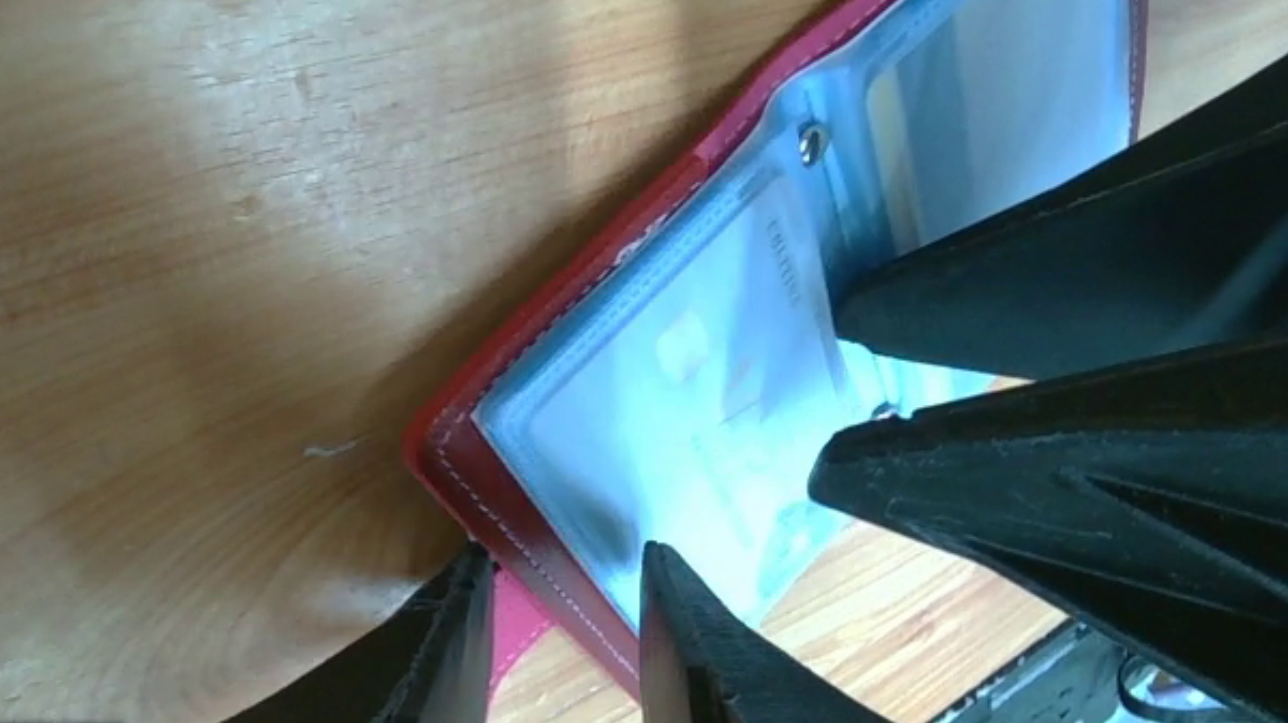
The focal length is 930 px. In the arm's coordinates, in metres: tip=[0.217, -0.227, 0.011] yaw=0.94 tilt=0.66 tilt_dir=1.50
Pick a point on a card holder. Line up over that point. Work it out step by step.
Card holder: pixel (632, 423)
Going straight down, the gripper lands at: (561, 557)
Gap right in the image: about 0.013 m
Gap up in the image: about 0.022 m
Image right, in the arm's axes = (cos(yaw), sin(yaw)) = (cos(0.94), sin(0.94)) = (0.590, 0.808)
Image up, in the arm's axes = (-sin(yaw), cos(yaw)) = (-0.808, 0.590)
Move = gap right * image right + gap up * image up = 0.013 * (0.590, 0.808) + 0.022 * (-0.808, 0.590) = (-0.010, 0.023) m
Goal = tip + move = (0.217, -0.227) + (-0.010, 0.023) = (0.207, -0.204) m
Distance to move = sqrt((-0.010)^2 + 0.023^2) = 0.025 m
Already lined up (within 0.02 m)? 0.025 >= 0.02, so no
